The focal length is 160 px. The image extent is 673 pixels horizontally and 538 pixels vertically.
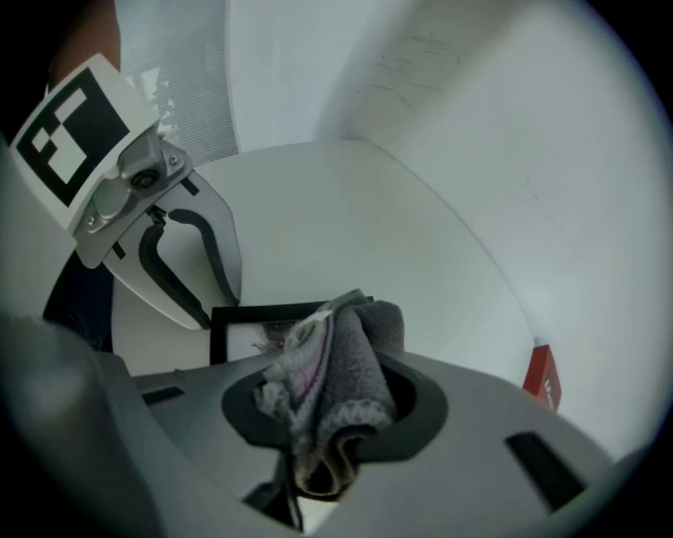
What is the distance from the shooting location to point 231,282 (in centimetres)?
12.4

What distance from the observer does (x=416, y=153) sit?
304 mm

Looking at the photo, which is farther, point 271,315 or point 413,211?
point 413,211

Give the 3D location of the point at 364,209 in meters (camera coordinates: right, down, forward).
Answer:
(0.042, -0.089, 0.237)

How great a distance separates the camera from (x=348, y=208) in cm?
23.1

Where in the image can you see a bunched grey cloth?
[331, 384]

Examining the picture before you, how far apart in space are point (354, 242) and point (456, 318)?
17.3cm

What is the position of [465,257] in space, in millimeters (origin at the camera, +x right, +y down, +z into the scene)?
(223, -15, 233)

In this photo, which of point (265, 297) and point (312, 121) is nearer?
point (265, 297)

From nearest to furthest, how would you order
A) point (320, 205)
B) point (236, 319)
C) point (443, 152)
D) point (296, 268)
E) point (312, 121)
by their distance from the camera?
1. point (236, 319)
2. point (296, 268)
3. point (320, 205)
4. point (443, 152)
5. point (312, 121)

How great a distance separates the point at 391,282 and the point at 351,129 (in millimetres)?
520

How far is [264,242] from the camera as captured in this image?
0.181 m

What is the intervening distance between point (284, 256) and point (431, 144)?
0.378m

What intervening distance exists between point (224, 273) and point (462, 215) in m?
0.415

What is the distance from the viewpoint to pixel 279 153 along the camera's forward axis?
28.3 centimetres

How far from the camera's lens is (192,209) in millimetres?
89

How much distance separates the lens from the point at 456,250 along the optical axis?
0.777ft

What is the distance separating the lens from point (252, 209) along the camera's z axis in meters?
0.201
